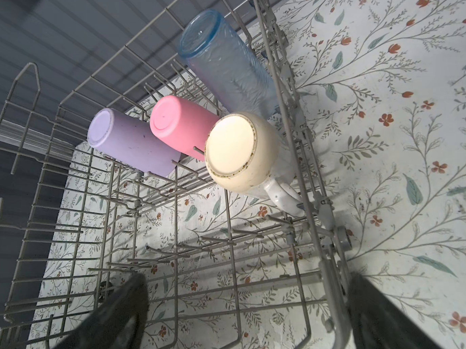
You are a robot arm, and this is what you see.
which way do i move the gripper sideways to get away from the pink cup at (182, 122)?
right
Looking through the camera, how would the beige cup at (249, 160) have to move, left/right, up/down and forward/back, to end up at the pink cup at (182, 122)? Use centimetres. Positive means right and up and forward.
-9.0, 4.6, 7.9
